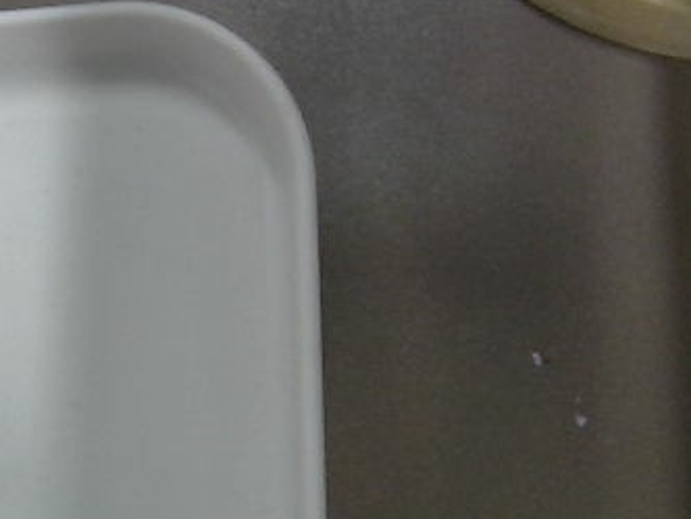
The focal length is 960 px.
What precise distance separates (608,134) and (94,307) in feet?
0.38

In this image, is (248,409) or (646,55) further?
(646,55)

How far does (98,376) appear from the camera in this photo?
7.69 inches

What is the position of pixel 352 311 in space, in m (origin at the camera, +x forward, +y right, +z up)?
(0.206, 0.001, -0.011)

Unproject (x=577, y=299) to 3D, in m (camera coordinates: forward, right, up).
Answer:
(0.210, 0.049, -0.008)

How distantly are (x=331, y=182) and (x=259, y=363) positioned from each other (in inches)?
1.70

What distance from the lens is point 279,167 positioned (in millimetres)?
199

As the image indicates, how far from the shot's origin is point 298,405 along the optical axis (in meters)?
0.19

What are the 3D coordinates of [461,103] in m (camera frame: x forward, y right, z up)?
(0.216, 0.025, 0.034)

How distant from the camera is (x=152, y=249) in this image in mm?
199

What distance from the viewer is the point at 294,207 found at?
19.7cm

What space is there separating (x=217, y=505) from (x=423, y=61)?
0.348 ft

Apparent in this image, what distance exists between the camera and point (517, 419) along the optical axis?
20.5 centimetres

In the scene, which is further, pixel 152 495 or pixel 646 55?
pixel 646 55

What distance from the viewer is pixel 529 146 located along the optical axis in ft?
0.71

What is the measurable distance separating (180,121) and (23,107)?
0.03 m

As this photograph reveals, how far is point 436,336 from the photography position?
20.6 cm

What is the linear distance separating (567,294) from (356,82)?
6.4 centimetres

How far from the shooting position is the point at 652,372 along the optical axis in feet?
0.68

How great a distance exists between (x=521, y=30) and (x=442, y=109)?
26 millimetres

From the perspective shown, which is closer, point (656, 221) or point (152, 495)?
point (152, 495)
